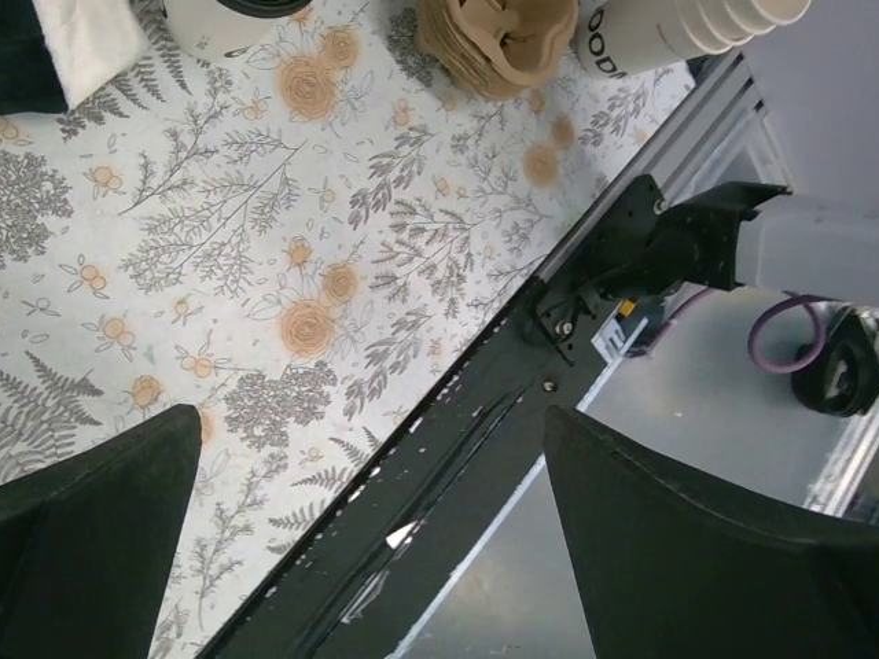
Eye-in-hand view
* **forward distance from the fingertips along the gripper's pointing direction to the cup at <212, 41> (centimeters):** 28.1
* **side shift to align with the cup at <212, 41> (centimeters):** left 10.1
